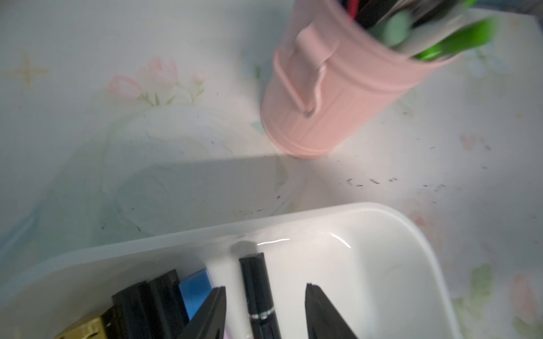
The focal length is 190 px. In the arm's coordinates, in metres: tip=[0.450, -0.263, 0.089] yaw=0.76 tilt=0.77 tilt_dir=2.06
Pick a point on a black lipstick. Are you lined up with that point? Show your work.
Black lipstick: at (258, 293)
Spot straight below the gripper: (247, 270)
Error right in the picture ≈ 0.008 m
Error up in the picture ≈ -0.016 m
Picture right, in the arm's axes = (cos(yaw), sin(yaw)) = (cos(0.76), sin(0.76)) = (0.725, 0.689)
Picture up, in the arm's axes = (-sin(yaw), cos(yaw)) = (-0.689, 0.725)
Move = error right · picture right + error up · picture up = 0.008 · (0.725, 0.689) + (-0.016) · (-0.689, 0.725) = (0.017, -0.006) m
Target = tip + move = (0.450, -0.263) + (0.017, -0.006) = (0.467, -0.269) m
Distance to move = √(0.017² + (-0.006)²) = 0.018 m
Lined up (within 0.02 m)? 0.018 < 0.02, so yes
